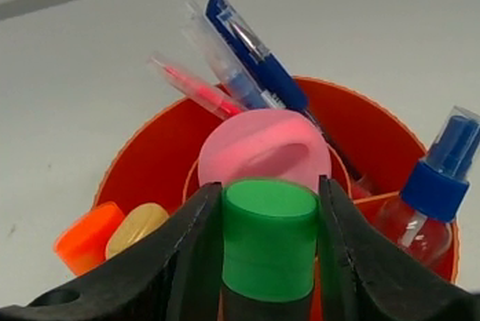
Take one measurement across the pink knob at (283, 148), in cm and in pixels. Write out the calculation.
Actual size ≈ 4.0 cm
Edge pixels: (202, 145), (328, 151)
Size in pixels = √((328 - 202)² + (151 - 145)²) = 126 px
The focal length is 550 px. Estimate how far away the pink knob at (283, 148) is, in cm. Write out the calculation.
Distance from the camera = focal length × actual size / size in pixels = 550 × 4.0 / 126 = 17.5 cm
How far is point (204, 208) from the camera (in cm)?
12.2
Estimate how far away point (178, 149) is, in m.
0.256
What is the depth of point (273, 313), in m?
0.150
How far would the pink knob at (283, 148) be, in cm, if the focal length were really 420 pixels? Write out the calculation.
Distance from the camera = focal length × actual size / size in pixels = 420 × 4.0 / 126 = 13.3 cm
